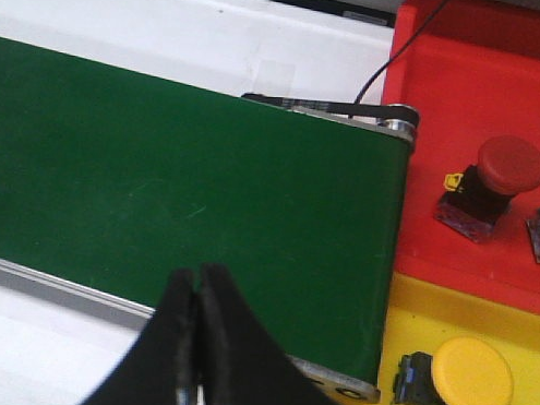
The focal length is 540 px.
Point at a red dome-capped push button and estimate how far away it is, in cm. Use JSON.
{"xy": [511, 165], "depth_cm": 31.4}
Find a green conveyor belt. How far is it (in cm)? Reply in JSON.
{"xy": [102, 176], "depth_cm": 32.4}
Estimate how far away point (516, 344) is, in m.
0.33
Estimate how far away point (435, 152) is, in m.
0.41
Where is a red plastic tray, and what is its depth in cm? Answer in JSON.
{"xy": [472, 74], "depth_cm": 44.1}
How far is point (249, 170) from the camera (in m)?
0.33
